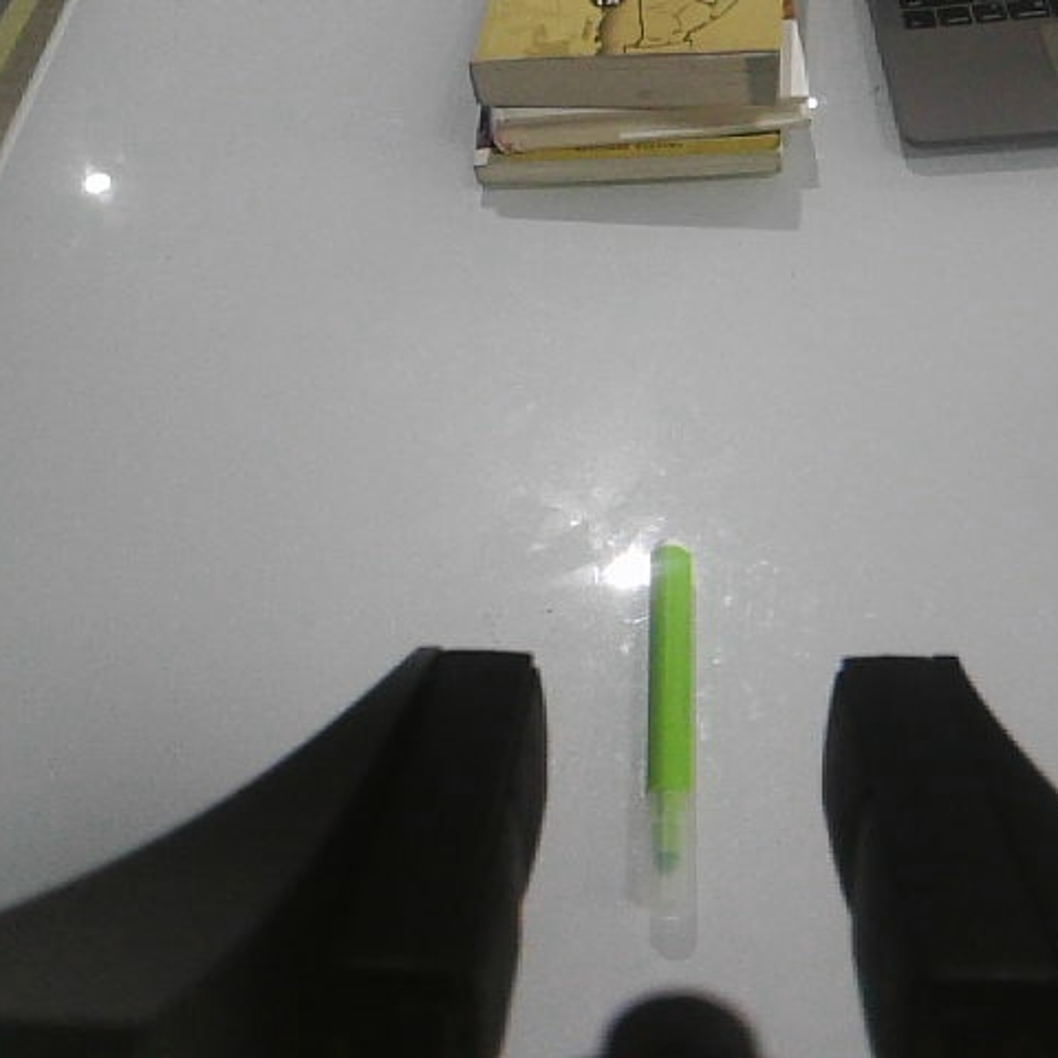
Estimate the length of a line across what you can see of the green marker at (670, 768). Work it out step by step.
Physical size ≈ 13.0 cm
Edges: (670, 543), (670, 915)
Size in pixels = 915 − 543 = 372 px
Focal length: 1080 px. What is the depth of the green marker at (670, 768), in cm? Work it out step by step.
Depth = focal length × physical size / size in pixels = 1080 × 13.0 / 372 = 37.7 cm
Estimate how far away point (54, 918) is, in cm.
6.9
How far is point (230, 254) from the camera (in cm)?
53.2
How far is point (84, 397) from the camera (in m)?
0.48
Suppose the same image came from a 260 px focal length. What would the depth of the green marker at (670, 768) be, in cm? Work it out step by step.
Depth = focal length × physical size / size in pixels = 260 × 13.0 / 372 = 9.1 cm
